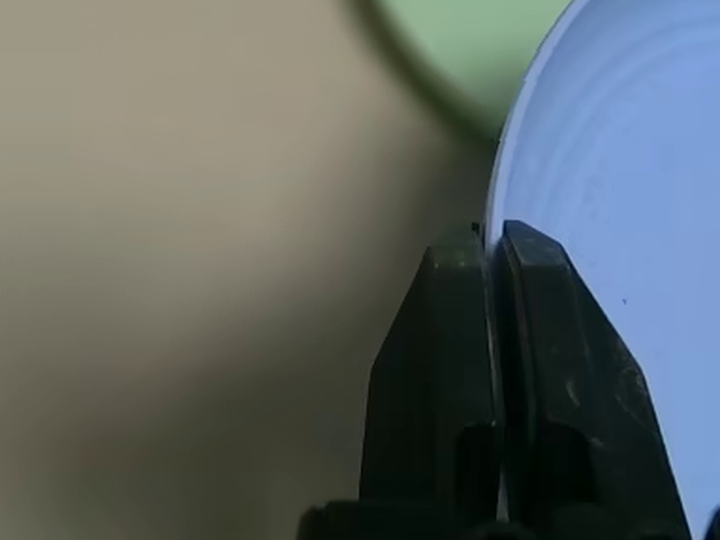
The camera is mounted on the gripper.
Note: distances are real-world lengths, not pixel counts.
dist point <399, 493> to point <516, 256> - 42 mm
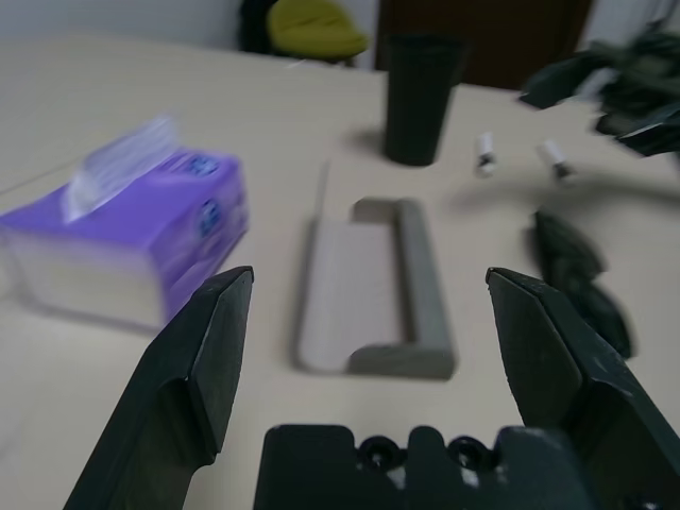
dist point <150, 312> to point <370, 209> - 177 mm
